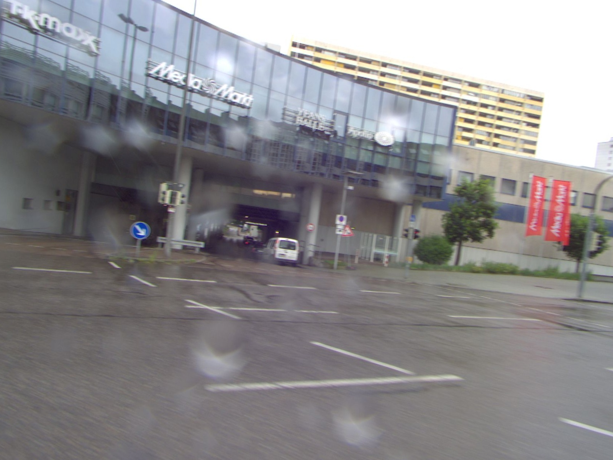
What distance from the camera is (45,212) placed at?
2574 centimetres

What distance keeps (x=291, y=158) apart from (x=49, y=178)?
16587 millimetres

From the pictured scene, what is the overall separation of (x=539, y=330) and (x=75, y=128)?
21.8 m

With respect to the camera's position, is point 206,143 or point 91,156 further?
point 91,156

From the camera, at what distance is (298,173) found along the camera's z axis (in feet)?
84.2

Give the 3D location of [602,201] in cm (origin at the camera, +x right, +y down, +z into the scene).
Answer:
(3125, -284, 4024)

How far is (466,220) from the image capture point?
30.5 m

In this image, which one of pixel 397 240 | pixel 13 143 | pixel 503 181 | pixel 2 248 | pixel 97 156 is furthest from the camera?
pixel 503 181

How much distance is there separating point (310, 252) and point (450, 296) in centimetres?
1650

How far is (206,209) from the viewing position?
4224cm

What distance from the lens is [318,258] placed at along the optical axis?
29598 millimetres

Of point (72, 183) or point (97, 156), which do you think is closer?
point (72, 183)

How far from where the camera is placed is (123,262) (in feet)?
42.5

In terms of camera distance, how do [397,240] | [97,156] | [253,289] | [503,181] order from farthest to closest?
[503,181]
[397,240]
[97,156]
[253,289]

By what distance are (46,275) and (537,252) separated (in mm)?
42558

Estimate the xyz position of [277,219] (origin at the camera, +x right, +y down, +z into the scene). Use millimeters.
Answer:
(-3403, -1242, 44525)

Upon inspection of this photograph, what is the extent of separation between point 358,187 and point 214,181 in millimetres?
13045

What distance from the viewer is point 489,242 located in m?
38.1

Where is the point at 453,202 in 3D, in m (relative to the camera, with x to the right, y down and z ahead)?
(14.43, -2.62, 37.36)

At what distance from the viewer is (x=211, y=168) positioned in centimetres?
2828

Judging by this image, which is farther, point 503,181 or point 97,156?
point 503,181

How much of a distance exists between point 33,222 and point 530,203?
3697cm

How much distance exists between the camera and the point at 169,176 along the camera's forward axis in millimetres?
32627
